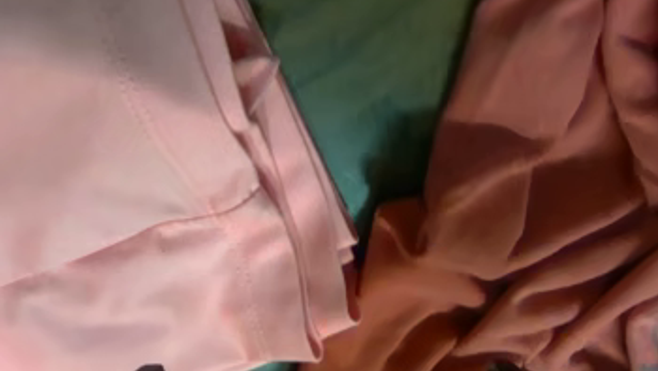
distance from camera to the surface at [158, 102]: 0.168 m.
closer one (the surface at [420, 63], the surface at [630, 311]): The surface at [420, 63].
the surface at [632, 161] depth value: 0.188 m.
